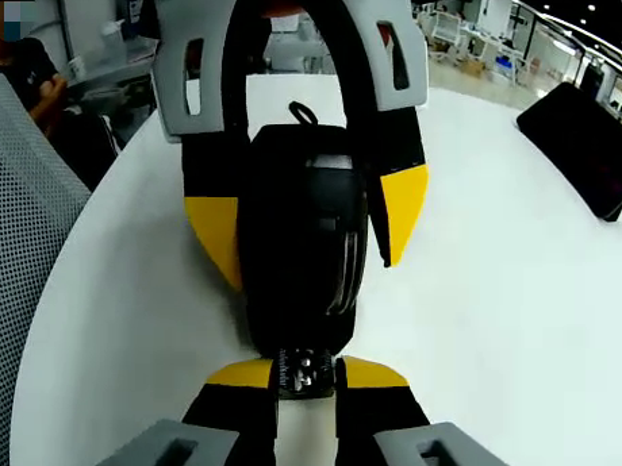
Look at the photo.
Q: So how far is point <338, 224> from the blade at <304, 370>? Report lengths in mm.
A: Roughly 68 millimeters in a straight line.
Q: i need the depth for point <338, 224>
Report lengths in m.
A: Roughly 0.087 meters.
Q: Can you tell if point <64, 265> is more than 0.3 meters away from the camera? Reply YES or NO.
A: NO
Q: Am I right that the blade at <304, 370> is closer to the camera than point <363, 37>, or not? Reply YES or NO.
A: NO
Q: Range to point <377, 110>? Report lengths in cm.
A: Around 9.4 centimeters.
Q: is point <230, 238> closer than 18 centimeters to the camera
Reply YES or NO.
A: YES
